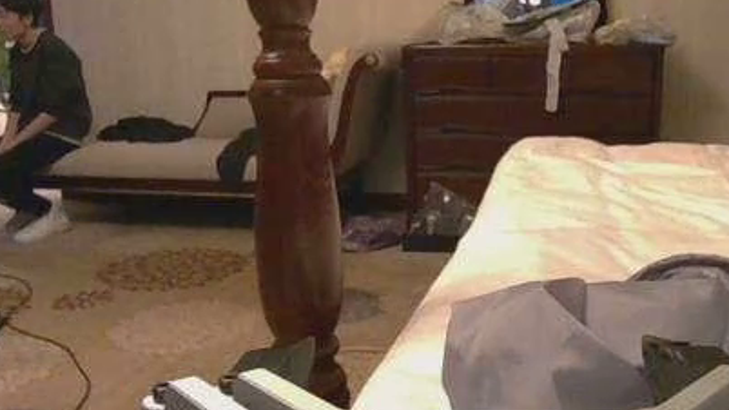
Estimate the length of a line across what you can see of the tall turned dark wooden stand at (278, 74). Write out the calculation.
Physical size ≈ 7.1 cm
Edges: (254, 76), (321, 71)
Apparent size = √((321 - 254)² + (76 - 71)²) = 67 px
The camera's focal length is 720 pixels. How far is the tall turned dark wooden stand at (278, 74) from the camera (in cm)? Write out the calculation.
Distance from the camera = focal length · physical size / apparent size = 720 · 7.1 / 67 = 76.3 cm
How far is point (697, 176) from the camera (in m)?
1.37
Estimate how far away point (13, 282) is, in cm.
273.5
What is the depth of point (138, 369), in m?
1.99
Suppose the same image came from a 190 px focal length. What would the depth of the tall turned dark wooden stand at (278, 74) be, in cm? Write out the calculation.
Distance from the camera = focal length · physical size / apparent size = 190 · 7.1 / 67 = 20.1 cm
